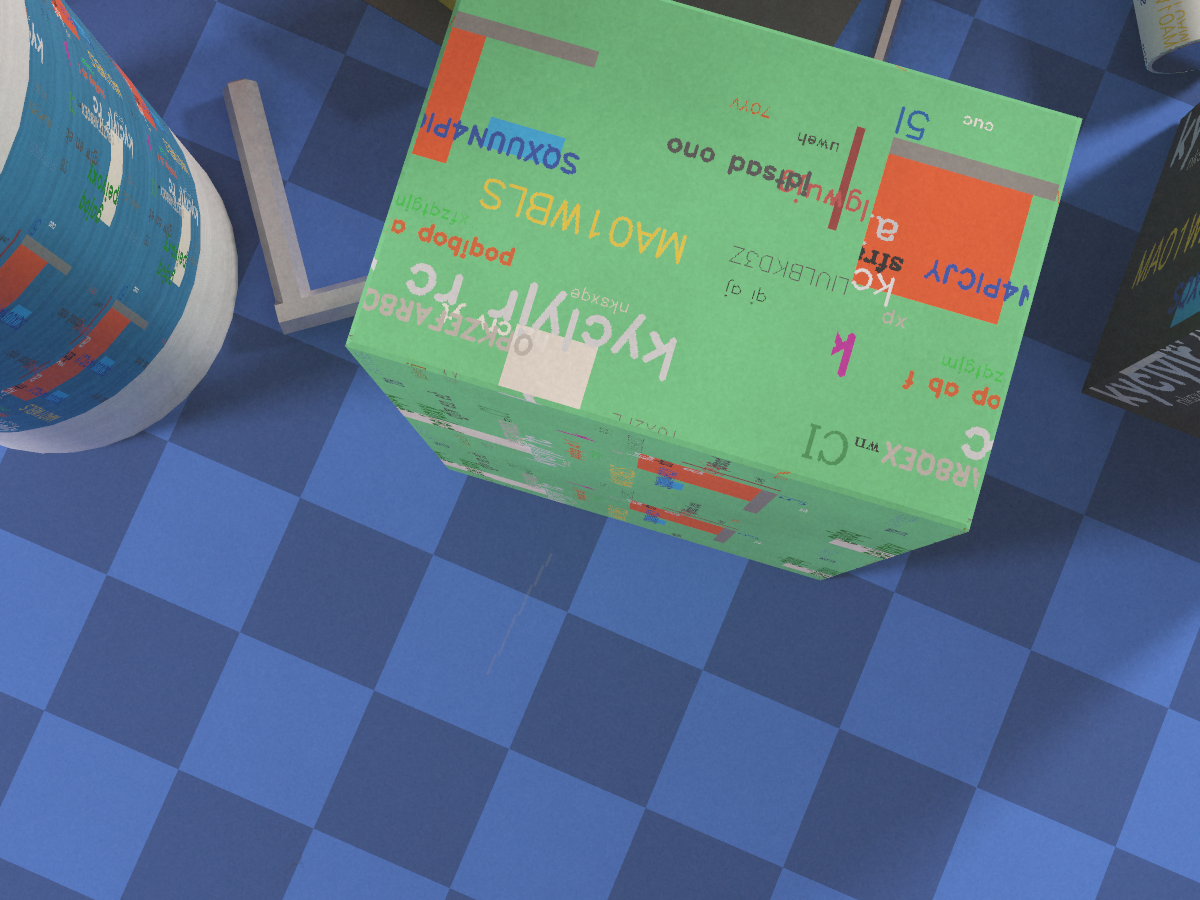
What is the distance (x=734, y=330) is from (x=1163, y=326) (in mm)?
153

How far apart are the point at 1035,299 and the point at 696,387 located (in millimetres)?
200

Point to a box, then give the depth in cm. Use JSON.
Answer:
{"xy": [711, 276], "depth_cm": 24.9}

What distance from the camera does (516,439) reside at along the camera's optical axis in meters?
0.30

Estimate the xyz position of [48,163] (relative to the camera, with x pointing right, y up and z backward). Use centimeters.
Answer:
(-9.1, 4.7, -28.3)

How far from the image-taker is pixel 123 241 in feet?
1.08

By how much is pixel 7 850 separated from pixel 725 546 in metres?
0.18

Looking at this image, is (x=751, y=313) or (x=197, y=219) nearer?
(x=751, y=313)

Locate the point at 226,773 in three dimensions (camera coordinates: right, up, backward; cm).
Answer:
(-8.9, -7.7, -40.9)

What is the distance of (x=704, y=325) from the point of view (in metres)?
0.25

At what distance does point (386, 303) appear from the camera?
0.817 feet

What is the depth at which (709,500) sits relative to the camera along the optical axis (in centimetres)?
30.9

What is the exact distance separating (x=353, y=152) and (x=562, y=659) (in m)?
0.14

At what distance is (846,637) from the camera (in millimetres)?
412

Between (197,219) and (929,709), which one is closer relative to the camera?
(197,219)

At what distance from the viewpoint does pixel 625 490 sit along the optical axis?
33.7 centimetres

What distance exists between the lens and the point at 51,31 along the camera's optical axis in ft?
0.93

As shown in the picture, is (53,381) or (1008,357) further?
(53,381)
